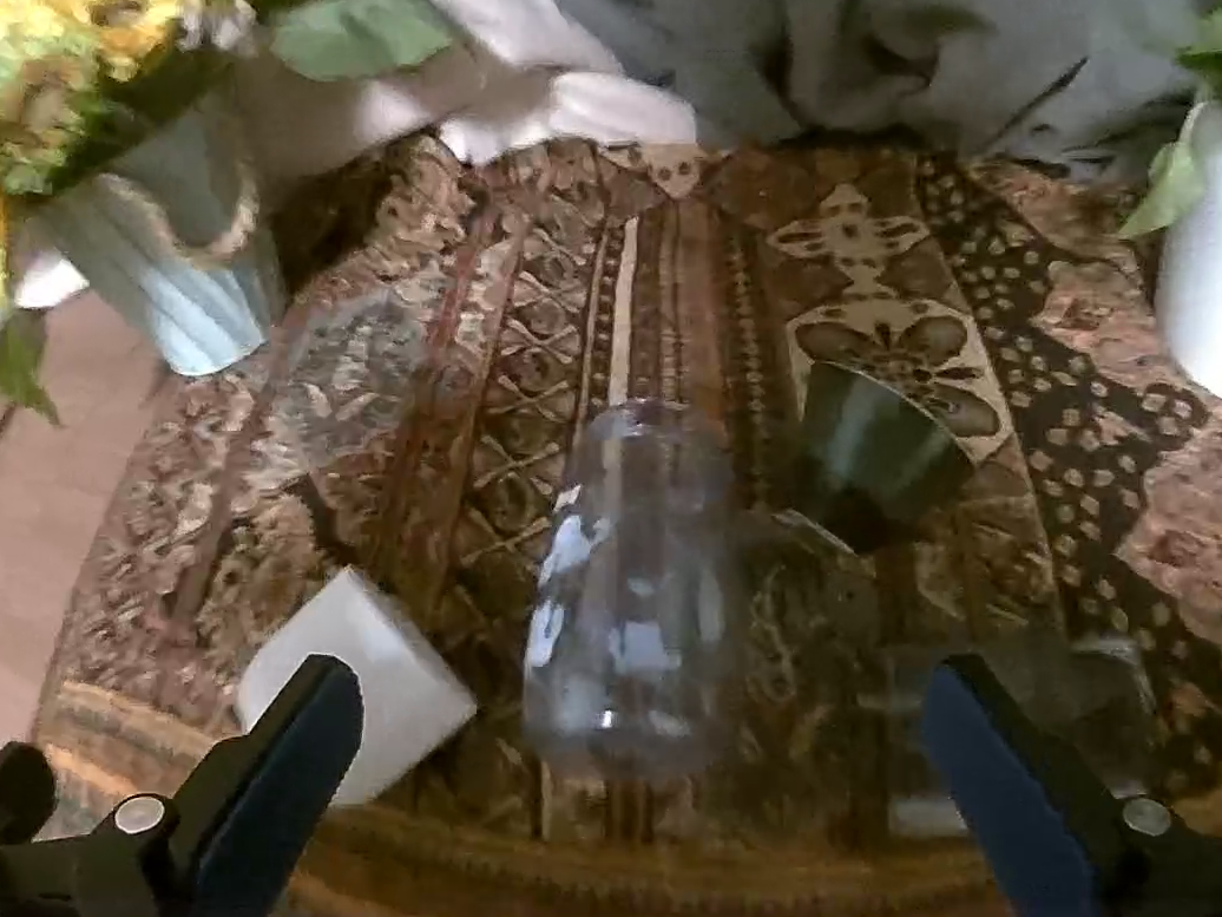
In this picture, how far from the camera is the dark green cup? Around 25.1 centimetres
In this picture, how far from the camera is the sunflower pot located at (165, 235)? Around 30.3 centimetres
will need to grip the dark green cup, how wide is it Around 5.9 centimetres
